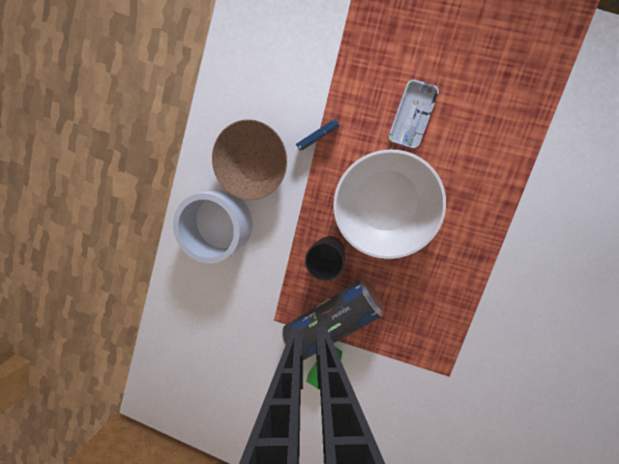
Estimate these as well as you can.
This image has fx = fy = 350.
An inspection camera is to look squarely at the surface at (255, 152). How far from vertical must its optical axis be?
0 degrees
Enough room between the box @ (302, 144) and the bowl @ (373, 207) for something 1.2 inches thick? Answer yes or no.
yes
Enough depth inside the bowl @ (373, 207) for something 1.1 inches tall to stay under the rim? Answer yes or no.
yes
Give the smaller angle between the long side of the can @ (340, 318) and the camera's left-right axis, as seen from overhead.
36 degrees
